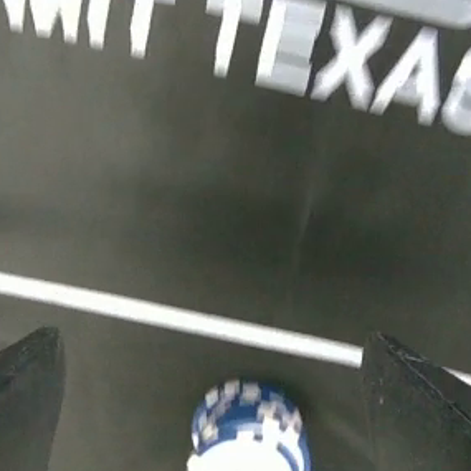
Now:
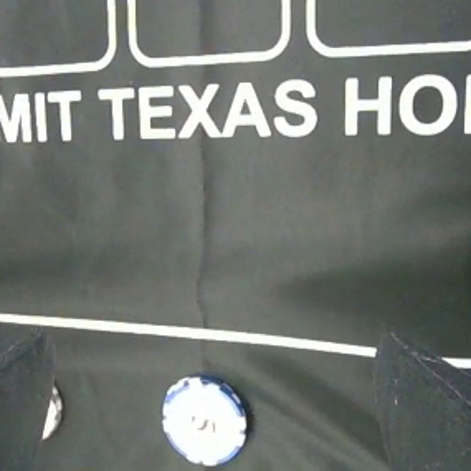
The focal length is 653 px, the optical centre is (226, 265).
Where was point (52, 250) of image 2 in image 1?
[74, 199]
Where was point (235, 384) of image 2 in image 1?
[297, 403]
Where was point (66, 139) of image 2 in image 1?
[137, 53]
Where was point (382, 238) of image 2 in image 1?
out of view
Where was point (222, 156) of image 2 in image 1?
[362, 128]
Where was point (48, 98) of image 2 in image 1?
out of view
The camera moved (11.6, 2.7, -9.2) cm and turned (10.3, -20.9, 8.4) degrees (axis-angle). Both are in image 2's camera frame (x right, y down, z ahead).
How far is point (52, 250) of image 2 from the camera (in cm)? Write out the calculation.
Match in image 1: (74, 199)
Lens distortion: small
Without the rotation = (74, 199) rotated by (-10.3, 20.9, -8.4) degrees = (316, 323)
Shift in x = 316 - 52 = 264 px
Pixels from centre = 316 - 226 = 90 px
Depth = (focal length * move right - pixels from centre * move ahead) / shift = (653 * 11.6 - 90 * (-9.2)) / 264 = (7574.8 - (-828)) / 264 = 8402.8 / 264 = 31.8 cm
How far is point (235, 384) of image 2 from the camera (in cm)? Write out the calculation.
Match in image 1: (297, 403)
Lens distortion: small
Without the rotation = (297, 403) rotated by (-10.3, 20.9, -8.4) degrees = (607, 525)
Shift in x = 607 - 235 = 372 px
Pixels from centre = 607 - 226 = 381 px
Depth = (focal length * move right - pixels from centre * move ahead) / shift = (653 * 11.6 - 381 * (-9.2)) / 372 = (7574.8 - (-3505.2)) / 372 = 11080 / 372 = 29.8 cm
